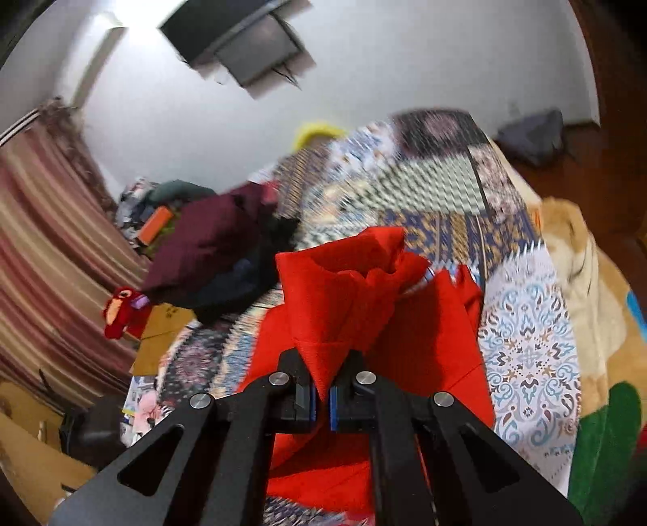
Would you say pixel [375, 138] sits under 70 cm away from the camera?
yes
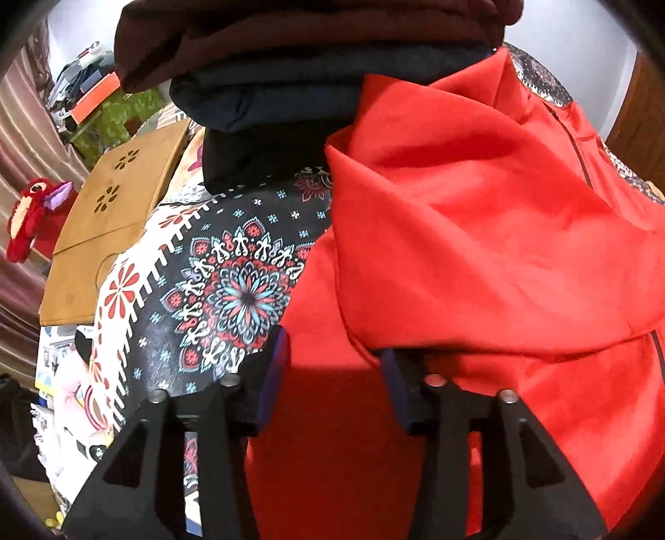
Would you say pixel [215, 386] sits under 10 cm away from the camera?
yes
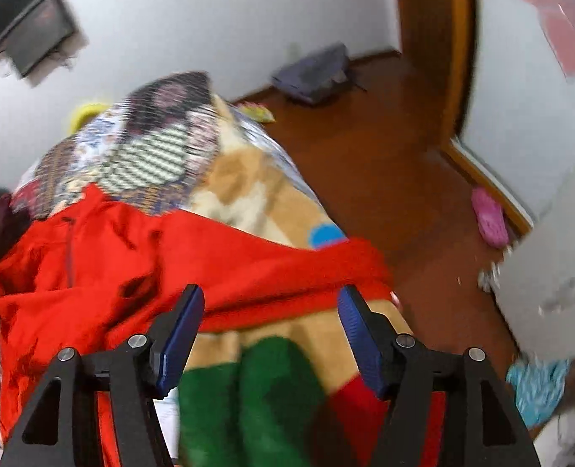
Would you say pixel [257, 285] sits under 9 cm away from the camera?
no
